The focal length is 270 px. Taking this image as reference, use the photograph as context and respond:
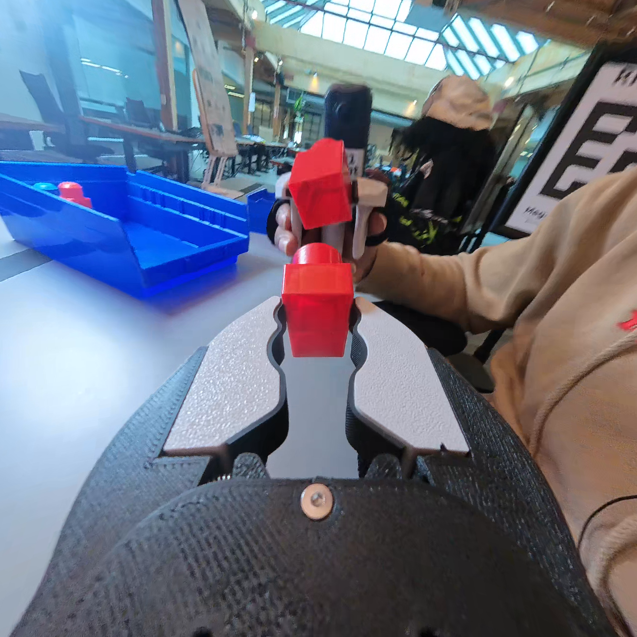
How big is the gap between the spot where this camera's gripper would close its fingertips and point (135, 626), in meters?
0.122

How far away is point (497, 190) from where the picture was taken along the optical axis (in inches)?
30.98

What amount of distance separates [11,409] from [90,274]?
0.714ft

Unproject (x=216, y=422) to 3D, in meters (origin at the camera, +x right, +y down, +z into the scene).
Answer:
(-0.026, 0.027, 0.068)

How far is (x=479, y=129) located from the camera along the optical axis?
0.868 m

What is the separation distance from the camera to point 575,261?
28.7 centimetres

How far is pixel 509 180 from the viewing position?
775mm

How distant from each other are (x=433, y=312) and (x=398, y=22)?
6850 millimetres

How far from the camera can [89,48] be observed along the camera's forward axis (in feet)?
13.264

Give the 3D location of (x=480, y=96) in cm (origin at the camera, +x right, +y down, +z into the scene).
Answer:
(52.1, -71.4, 85.8)

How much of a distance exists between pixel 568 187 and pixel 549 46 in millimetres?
6439

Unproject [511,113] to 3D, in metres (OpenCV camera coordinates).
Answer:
(3.248, -3.449, 4.507)

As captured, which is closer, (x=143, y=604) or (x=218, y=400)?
(x=143, y=604)

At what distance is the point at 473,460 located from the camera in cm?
6.1

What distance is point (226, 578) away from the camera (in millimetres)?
41

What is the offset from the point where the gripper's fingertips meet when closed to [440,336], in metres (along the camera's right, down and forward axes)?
(0.172, 0.034, 0.232)

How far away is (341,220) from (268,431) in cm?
13.5

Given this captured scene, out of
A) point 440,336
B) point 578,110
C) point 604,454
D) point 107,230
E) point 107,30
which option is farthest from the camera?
point 107,30

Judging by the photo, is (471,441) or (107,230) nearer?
(471,441)

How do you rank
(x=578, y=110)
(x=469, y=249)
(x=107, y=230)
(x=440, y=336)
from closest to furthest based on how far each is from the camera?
(x=107, y=230)
(x=440, y=336)
(x=578, y=110)
(x=469, y=249)

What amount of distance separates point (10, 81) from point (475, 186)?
6.117 meters

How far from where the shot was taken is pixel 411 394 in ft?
0.251

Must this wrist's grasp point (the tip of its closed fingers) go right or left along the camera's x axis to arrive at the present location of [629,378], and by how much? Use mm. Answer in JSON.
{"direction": "right", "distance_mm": 226}

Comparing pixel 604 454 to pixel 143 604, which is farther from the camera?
pixel 604 454

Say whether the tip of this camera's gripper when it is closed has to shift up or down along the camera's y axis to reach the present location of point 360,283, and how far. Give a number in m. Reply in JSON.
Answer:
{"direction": "up", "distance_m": 0.042}

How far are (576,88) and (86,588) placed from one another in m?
0.770

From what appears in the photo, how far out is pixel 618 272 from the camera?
233 millimetres
